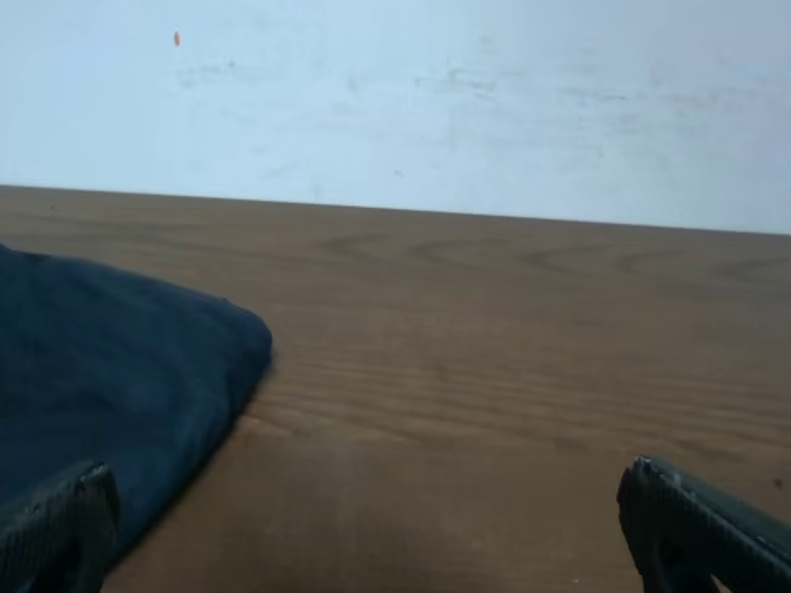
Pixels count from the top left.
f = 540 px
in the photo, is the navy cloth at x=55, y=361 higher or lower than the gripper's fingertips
higher
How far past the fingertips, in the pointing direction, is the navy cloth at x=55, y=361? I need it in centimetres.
18.9
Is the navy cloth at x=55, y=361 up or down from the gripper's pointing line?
down
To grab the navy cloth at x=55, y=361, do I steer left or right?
left
